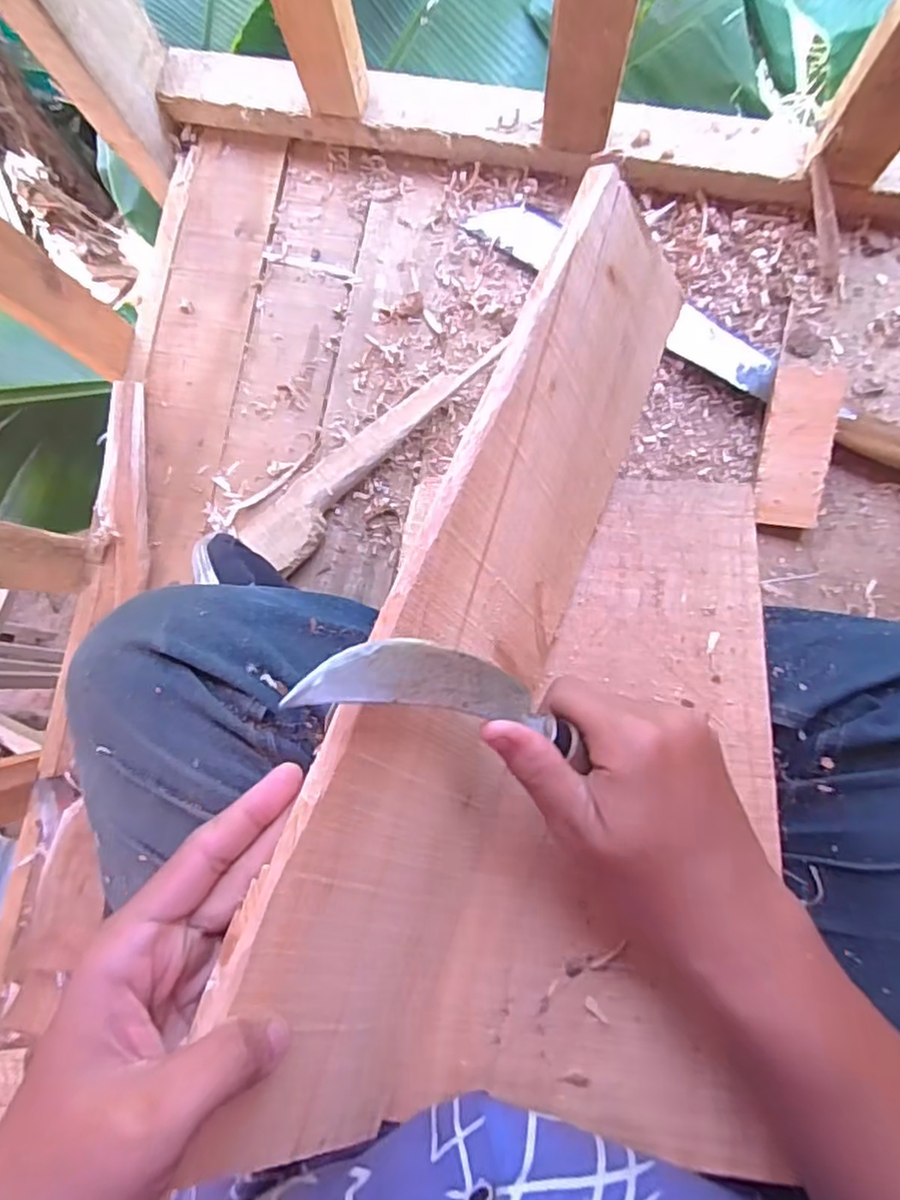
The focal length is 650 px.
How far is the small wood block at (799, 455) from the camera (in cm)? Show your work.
Edge pixels: (814, 366), (778, 528)
Real size ≈ 12.7 cm
Size in the image = √((814 − 778)² + (528 − 366)²) = 166 px
Distance = focal length × real size ÷ size in the image = 650 × 12.7 ÷ 166 = 49.7 cm
